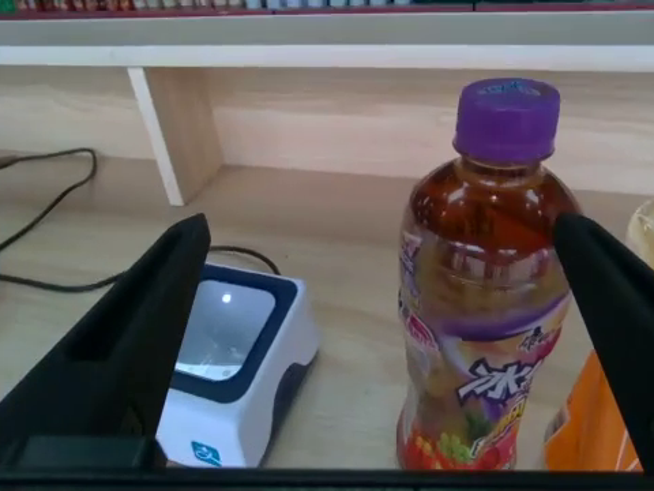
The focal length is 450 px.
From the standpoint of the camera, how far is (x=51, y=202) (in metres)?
0.55

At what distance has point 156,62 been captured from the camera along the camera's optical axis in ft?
1.29

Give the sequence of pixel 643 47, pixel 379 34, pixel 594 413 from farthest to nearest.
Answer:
pixel 379 34, pixel 643 47, pixel 594 413

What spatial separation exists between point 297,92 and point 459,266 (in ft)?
1.24

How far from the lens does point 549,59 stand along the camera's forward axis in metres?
0.27

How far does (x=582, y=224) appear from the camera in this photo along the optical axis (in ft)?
0.35

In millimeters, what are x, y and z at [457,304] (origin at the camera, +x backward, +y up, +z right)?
(-146, -20, 43)

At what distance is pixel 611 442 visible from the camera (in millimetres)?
188

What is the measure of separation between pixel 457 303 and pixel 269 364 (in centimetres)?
14.3

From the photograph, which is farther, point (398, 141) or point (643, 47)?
point (398, 141)

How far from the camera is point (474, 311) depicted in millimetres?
144

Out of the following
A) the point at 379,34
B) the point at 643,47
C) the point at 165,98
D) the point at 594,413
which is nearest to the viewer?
the point at 594,413

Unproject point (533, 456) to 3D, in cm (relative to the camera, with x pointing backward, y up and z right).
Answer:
(-25.5, -12.4, 12.1)

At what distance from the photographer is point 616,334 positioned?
88 mm

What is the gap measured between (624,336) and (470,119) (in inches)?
2.87

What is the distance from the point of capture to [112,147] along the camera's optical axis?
0.60m

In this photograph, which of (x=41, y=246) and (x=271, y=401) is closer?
(x=271, y=401)

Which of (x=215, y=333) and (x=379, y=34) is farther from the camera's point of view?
(x=379, y=34)

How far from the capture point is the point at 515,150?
5.03 inches

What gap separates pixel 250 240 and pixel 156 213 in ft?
0.44

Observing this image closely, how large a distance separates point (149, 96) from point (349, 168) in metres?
0.22

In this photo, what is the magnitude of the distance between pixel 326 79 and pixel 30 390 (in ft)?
1.41

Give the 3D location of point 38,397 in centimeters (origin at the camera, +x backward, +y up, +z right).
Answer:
(-7.0, -2.3, -4.3)
